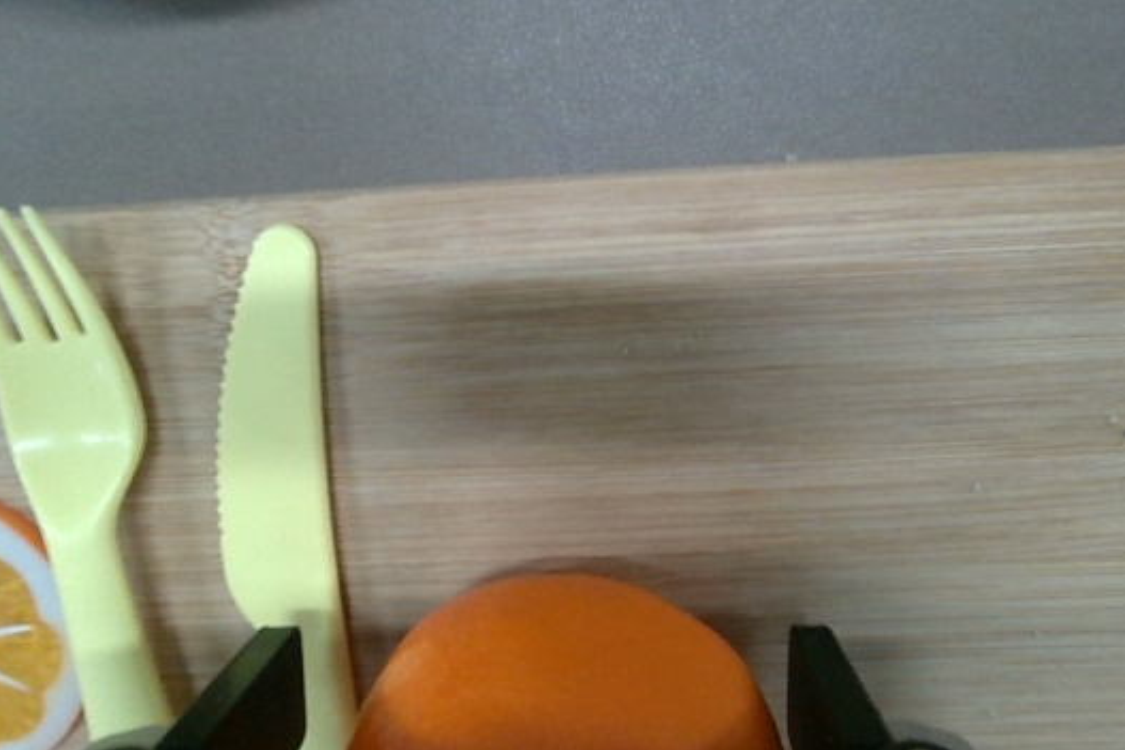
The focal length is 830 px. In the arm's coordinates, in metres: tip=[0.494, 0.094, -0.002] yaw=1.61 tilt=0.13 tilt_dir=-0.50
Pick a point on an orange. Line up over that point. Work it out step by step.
Orange: at (553, 706)
Where the gripper would land: (548, 644)
Error right in the image ≈ 0.007 m
Error up in the image ≈ 0.019 m (measured parallel to the ground, though from here the point appears below the landing spot)
Image right, in the arm's axes = (cos(yaw), sin(yaw)) = (cos(1.61), sin(1.61)) = (-0.039, 0.999)
Image up, in the arm's axes = (-sin(yaw), cos(yaw)) = (-0.999, -0.039)
Move = error right × image right + error up × image up = 0.007 × (-0.039, 0.999) + 0.019 × (-0.999, -0.039) = (-0.019, 0.006) m
Target = tip + move = (0.494, 0.094) + (-0.019, 0.006) = (0.475, 0.100) m
Length of the move = √((-0.019)² + 0.006²) = 0.01992 m
Lined up before the move (within 0.02 m)? 0.01992 < 0.02, so yes
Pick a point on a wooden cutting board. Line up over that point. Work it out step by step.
Wooden cutting board: at (942, 409)
Where the gripper would land: (548, 644)
Error right in the image ≈ 0.072 m
Error up in the image ≈ 0.050 m
Image right, in the arm's axes = (cos(yaw), sin(yaw)) = (cos(1.61), sin(1.61)) = (-0.039, 0.999)
Image up, in the arm's axes = (-sin(yaw), cos(yaw)) = (-0.999, -0.039)
Move = error right × image right + error up × image up = 0.072 × (-0.039, 0.999) + 0.050 × (-0.999, -0.039) = (-0.053, 0.070) m
Target = tip + move = (0.494, 0.094) + (-0.053, 0.070) = (0.441, 0.164) m
Length of the move = √((-0.053)² + 0.070²) = 0.088 m
Lined up before the move (within 0.02 m)? 0.088 ≥ 0.02, so no
